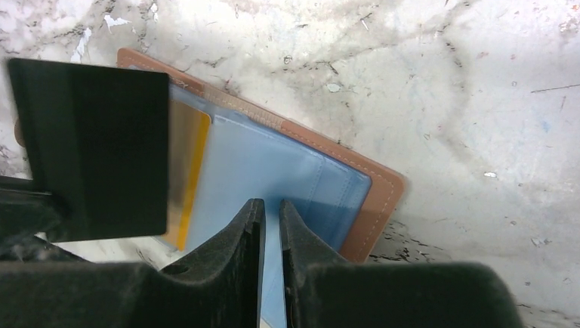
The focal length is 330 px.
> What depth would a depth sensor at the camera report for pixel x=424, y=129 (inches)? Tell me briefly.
About 5 in.
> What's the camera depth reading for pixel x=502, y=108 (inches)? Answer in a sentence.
It's about 4 in away.
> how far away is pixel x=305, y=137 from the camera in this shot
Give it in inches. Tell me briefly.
Close to 6 in.
